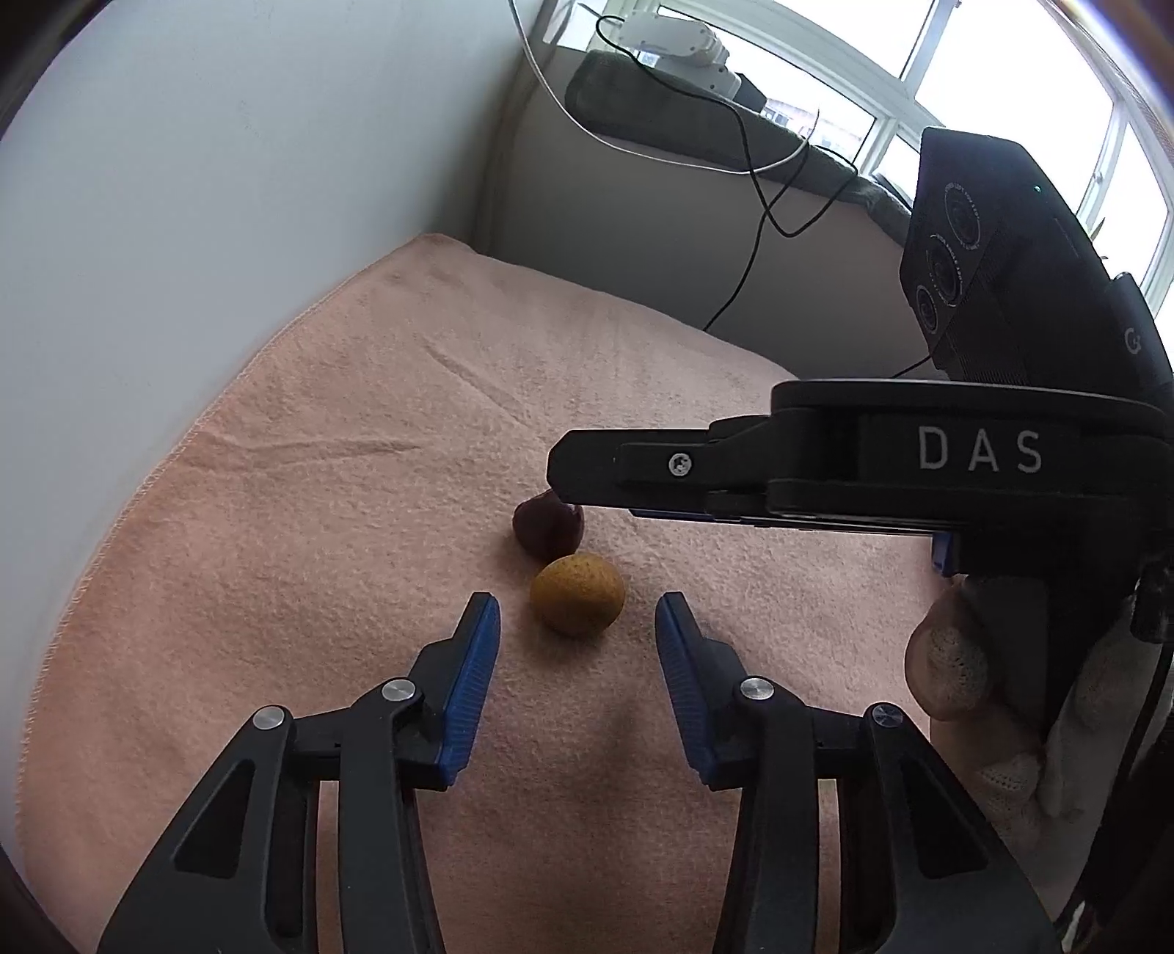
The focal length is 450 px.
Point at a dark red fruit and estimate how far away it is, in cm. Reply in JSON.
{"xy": [546, 525], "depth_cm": 14.2}
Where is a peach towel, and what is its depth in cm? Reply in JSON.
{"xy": [329, 514], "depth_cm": 12.9}
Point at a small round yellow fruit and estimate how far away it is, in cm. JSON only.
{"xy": [577, 593], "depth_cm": 12.3}
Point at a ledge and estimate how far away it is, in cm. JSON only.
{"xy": [734, 147], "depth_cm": 30.4}
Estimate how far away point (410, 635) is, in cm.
11.5
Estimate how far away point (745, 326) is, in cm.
42.6
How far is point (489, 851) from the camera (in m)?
0.08
